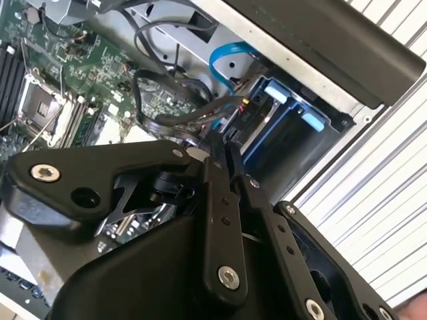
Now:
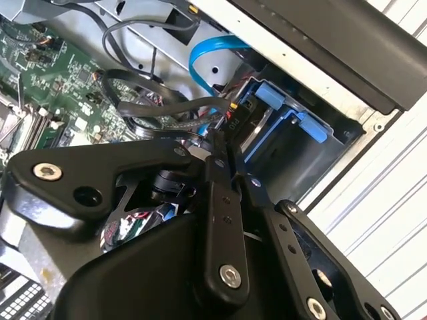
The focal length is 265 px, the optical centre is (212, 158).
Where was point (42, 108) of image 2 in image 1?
[80, 96]
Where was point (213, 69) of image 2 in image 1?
[231, 64]
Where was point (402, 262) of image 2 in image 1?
[405, 238]
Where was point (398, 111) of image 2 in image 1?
[383, 106]
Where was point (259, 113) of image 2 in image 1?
[268, 106]
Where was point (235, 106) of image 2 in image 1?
[247, 101]
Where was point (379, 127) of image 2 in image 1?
[367, 119]
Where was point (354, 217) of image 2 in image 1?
[361, 196]
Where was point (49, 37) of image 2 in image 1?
[85, 32]
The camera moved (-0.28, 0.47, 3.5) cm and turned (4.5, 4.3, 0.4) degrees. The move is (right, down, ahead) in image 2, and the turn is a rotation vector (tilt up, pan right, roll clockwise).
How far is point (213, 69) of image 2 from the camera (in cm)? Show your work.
Same point in image 1: (231, 64)
Lens distortion: small
With the camera's turn undone = (231, 64) rotated by (-4.5, -4.3, -0.4) degrees = (210, 87)
Parallax in y = 87 - 69 = 18 px
Pixels from centre = 87 - 158 = -71 px
Depth = (focal length × move down - pixels from centre × move ahead) / parallax = (265 × 0.47 - (-71) × 3.5) / 18 = (124.55 - (-248.5)) / 18 = 373.05 / 18 = 20.7 cm
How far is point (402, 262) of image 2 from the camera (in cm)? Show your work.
Same point in image 1: (405, 238)
Lens distortion: small
With the camera's turn undone = (405, 238) rotated by (-4.5, -4.3, -0.4) degrees = (381, 255)
Parallax in x = 381 - 402 = -21 px
Pixels from centre = 381 - 212 = 169 px
Depth = (focal length × move right - pixels from centre × move ahead) / parallax = (265 × (-0.28) - 169 × 3.5) / (-21) = (-74.2 - 591.5) / (-21) = -665.7 / (-21) = 31.7 cm
